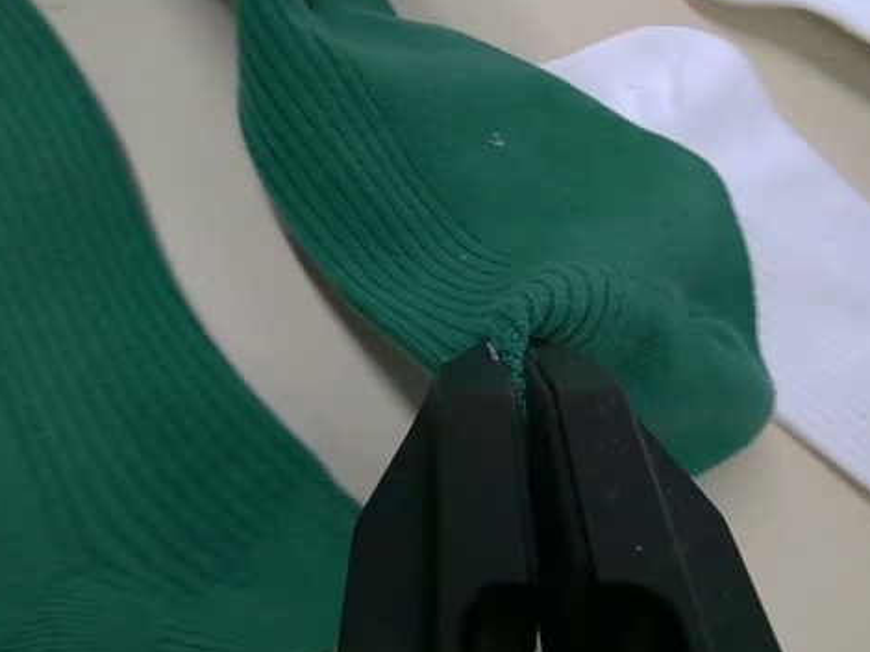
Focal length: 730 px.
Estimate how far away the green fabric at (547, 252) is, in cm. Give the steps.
Physical span: about 13.3 cm
Endpoints: (240, 54), (771, 396)
Span in the image = sqrt((771 - 240)^2 + (396 - 54)^2) = 632 px
Depth = focal length * physical span / span in the image = 730 * 13.3 / 632 = 15.4 cm
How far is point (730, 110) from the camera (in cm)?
19.5
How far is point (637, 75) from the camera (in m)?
0.192
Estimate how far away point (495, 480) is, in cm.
6.5
